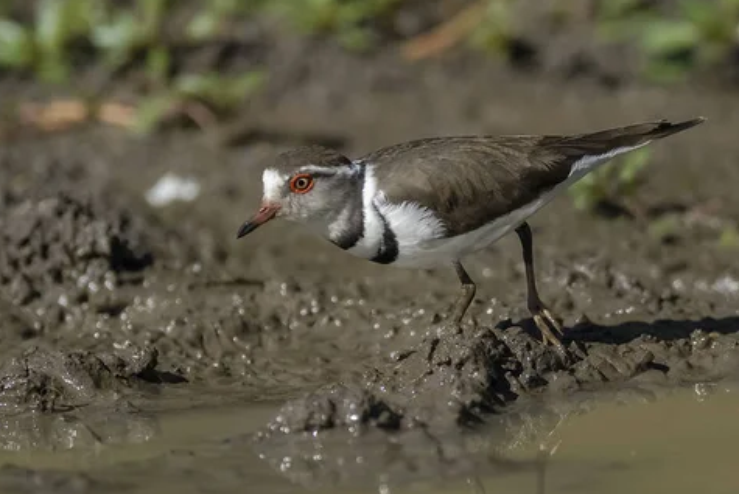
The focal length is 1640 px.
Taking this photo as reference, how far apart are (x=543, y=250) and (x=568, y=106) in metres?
2.40

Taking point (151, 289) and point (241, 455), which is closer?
point (241, 455)

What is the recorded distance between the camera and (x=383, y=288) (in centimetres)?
938

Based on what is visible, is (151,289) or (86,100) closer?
(151,289)

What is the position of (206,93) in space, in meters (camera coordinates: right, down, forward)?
(-1.14, -1.07, 11.40)

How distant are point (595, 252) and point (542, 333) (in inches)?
60.9

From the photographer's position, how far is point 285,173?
26.7 ft

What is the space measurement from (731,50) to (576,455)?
5871 mm

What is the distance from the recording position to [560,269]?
30.5 feet

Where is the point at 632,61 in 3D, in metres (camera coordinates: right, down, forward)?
(1.95, -1.38, 12.16)

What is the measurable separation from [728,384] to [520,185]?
55.3 inches

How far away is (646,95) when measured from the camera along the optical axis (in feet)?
38.9

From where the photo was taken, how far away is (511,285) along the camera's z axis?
939 centimetres

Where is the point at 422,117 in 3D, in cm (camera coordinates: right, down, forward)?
(38, -93, 1175)

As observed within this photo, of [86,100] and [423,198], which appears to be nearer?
[423,198]

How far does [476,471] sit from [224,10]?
660cm

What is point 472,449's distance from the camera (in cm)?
705

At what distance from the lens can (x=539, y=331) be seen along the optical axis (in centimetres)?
837

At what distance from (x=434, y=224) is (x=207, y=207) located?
3049 mm

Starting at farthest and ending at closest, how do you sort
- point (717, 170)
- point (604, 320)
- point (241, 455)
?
point (717, 170)
point (604, 320)
point (241, 455)

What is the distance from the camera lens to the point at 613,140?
833 centimetres

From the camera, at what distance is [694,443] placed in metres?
7.04

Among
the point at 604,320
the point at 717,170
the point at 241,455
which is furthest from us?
the point at 717,170
